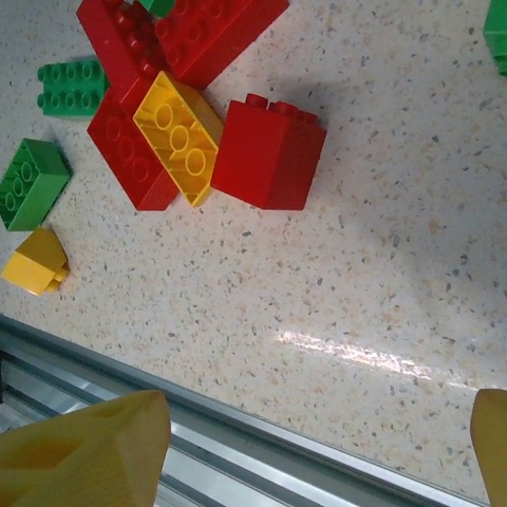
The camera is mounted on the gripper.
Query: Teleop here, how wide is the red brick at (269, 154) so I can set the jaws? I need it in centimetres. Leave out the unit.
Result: 4.3
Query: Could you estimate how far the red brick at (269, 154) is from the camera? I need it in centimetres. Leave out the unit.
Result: 16.5
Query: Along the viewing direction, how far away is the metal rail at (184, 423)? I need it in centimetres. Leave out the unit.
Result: 25.0
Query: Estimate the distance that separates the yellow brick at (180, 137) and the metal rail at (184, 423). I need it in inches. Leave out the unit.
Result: 6.6
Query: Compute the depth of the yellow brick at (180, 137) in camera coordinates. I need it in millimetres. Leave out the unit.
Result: 206
